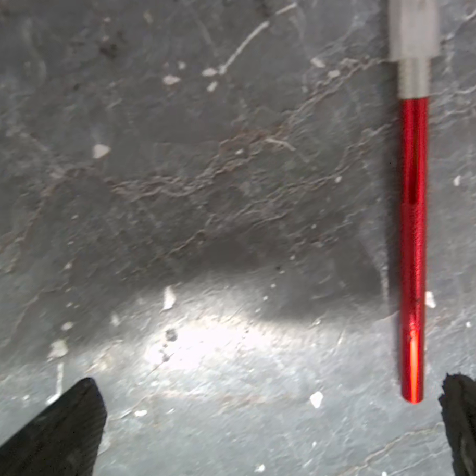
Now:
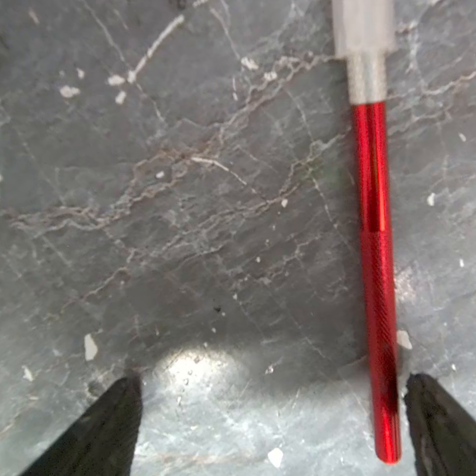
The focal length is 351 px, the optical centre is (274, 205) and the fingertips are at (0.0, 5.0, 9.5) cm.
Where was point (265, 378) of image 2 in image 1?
[312, 329]
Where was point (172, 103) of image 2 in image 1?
[253, 93]
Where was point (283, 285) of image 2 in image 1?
[333, 249]
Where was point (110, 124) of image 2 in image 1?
[202, 108]
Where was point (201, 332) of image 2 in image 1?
[262, 287]
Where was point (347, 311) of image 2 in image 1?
[383, 273]
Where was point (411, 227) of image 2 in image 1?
[440, 204]
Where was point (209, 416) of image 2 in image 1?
[263, 361]
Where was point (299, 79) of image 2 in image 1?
[356, 77]
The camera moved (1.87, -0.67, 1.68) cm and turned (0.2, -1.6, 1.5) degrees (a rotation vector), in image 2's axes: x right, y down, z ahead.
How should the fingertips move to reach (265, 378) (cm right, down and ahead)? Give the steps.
Same point in image 1: (312, 329)
Lens distortion: small
Corrected for the turn = (312, 329) rotated by (-0.2, 1.6, -1.5) degrees = (325, 330)
Parallax in x = 325 - 265 = 60 px
Pixels from centre = 325 - 274 = 51 px
Depth = (focal length · move right - pixels from centre · move ahead) / parallax = (351 · 1.87 - 51 · 1.68) / 60 = (656.37 - 85.68) / 60 = 570.69 / 60 = 9.5 cm
Right of the camera ≈ -0.3 cm
Down from the camera ≈ 4.4 cm
Offset = (right, down, depth) - fingertips = (-0.3, 4.4, 9.5) - (0.0, 5.0, 9.5) = (-0.3, -0.6, 0.0) cm
Would the fingertips close on that exact spot? yes
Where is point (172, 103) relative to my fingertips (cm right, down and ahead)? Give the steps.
Same point in image 1: (253, 93)
Lens distortion: small
Corrected for the turn = (253, 93) rotated by (-0.2, 1.6, -1.5) degrees = (260, 95)
Parallax in x = 260 - 172 = 88 px
Pixels from centre = 260 - 274 = -14 px
Depth = (focal length · move right - pixels from centre · move ahead) / parallax = (351 · 1.87 - (-14) · 1.68) / 88 = (656.37 - (-23.52)) / 88 = 679.89 / 88 = 7.7 cm
Right of the camera ≈ -2.3 cm
Down from the camera ≈ -2.1 cm
Offset = (right, down, depth) - fingertips = (-2.3, -2.1, 7.7) - (0.0, 5.0, 9.5) = (-2.3, -7.1, -1.8) cm
Would the fingertips close on that exact spot? no
